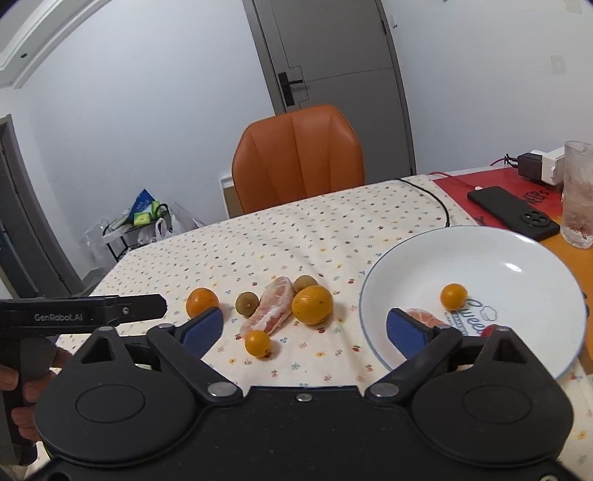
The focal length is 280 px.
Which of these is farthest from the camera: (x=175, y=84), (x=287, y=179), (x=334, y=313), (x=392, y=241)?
(x=175, y=84)

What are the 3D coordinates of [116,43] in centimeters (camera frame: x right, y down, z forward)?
(-141.3, -151.6, 128.4)

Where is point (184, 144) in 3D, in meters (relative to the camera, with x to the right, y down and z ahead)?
(-0.866, -0.717, 1.762)

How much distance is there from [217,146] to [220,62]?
606 mm

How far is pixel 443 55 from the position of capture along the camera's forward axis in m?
0.938

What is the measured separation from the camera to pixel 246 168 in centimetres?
96.8

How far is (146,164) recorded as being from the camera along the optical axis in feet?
5.935

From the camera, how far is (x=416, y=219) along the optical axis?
38.8cm

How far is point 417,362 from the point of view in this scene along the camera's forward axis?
6.7cm

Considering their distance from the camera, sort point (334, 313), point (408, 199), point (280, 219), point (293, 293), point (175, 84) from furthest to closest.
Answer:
point (175, 84), point (280, 219), point (408, 199), point (293, 293), point (334, 313)

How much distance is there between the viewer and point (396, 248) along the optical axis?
0.273 meters

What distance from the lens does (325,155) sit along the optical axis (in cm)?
95.3

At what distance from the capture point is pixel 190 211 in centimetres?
201.1

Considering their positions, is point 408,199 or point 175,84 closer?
point 408,199

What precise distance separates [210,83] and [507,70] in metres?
1.707

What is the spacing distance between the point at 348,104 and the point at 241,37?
0.861m

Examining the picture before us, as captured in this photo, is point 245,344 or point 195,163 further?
point 195,163

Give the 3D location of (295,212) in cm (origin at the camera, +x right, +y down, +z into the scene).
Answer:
(-1.7, -6.0, 52.0)

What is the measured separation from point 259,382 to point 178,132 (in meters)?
1.955

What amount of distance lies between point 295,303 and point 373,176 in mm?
1825

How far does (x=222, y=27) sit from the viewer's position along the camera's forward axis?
53.48 inches

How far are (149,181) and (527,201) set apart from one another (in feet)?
7.353
